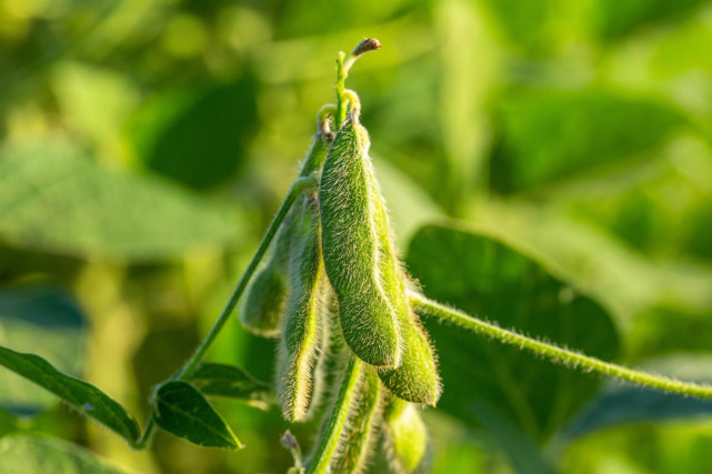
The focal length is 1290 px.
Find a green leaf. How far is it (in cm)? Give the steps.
Pixel: (514, 308)
Edge pixels: (428, 228), (572, 414)
Apparent size = √((572 − 428)² + (414 − 228)²) = 235 px
Real size ≈ 6.0 cm
Distance = focal length × real size / apparent size = 1290 × 6.0 / 235 = 32.9 cm
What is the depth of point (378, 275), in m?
0.249
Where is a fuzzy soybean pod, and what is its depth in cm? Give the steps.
Pixel: (357, 249)
Edge pixels: (346, 120), (372, 364)
Apparent size = √((372 − 346)² + (364 − 120)²) = 245 px
Real size ≈ 4.7 cm
Distance = focal length × real size / apparent size = 1290 × 4.7 / 245 = 24.7 cm
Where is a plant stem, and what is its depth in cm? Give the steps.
Pixel: (234, 294)
Edge pixels: (139, 447), (308, 177)
Apparent size = √((308 − 139)² + (447 − 177)²) = 319 px
Real size ≈ 6.5 cm
Distance = focal length × real size / apparent size = 1290 × 6.5 / 319 = 26.3 cm
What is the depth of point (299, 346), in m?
0.249
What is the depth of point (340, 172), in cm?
24.7
